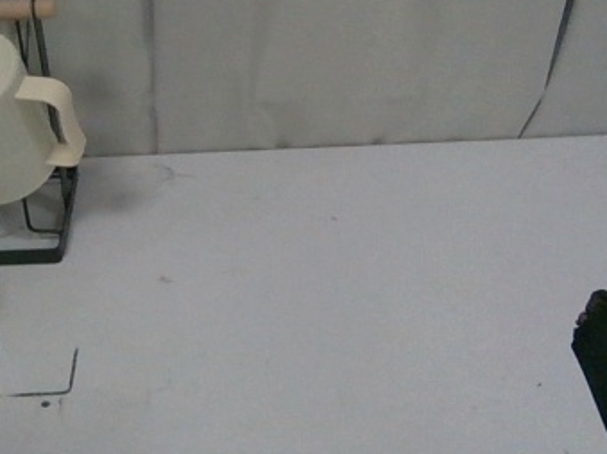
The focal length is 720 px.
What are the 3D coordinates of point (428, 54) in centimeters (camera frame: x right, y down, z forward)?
(10.5, -14.6, 61.1)

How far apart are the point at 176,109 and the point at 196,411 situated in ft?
0.95

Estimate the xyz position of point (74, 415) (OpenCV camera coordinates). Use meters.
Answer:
(-0.131, 0.108, 0.403)

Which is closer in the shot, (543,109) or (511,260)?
(511,260)

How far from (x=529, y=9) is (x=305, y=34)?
0.596 ft

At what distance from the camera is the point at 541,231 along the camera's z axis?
58.5cm

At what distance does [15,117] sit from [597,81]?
1.646ft

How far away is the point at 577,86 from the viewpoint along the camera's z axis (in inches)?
26.00

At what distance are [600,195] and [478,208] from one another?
0.11m

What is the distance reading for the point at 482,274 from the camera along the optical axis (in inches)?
21.15

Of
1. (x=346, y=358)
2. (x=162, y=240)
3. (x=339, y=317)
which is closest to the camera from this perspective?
(x=346, y=358)

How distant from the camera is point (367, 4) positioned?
22.33 inches

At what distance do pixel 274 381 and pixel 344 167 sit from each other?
10.27 inches

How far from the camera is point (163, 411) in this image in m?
0.41

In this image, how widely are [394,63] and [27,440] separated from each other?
0.41 meters

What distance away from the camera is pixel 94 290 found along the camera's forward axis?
1.603ft

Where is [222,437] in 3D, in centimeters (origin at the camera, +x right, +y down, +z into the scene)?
(-4.5, 11.5, 40.1)

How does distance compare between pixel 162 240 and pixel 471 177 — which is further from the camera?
pixel 471 177

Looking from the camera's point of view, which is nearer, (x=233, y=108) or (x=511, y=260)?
(x=511, y=260)

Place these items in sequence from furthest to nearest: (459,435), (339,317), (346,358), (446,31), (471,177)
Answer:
(471,177) → (446,31) → (339,317) → (346,358) → (459,435)

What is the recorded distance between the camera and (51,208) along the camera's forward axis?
1.789 feet

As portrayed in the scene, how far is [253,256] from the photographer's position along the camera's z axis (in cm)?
53.2

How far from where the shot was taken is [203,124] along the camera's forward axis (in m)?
0.63
